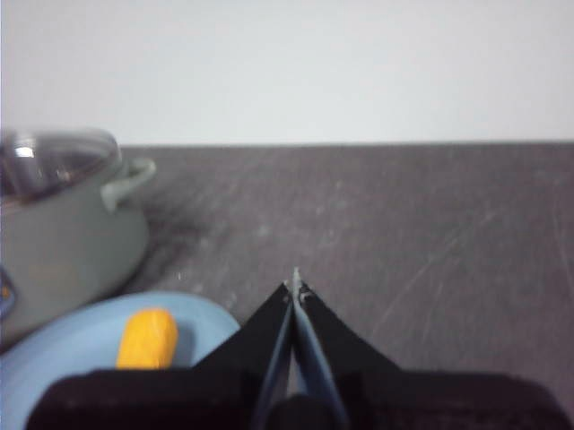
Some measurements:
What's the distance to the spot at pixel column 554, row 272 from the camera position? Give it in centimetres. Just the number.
39.1
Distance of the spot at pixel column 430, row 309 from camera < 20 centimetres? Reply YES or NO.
NO
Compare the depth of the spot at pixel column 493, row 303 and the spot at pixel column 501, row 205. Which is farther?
spot at pixel column 501, row 205
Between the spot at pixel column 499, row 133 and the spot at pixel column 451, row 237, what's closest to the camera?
spot at pixel column 451, row 237
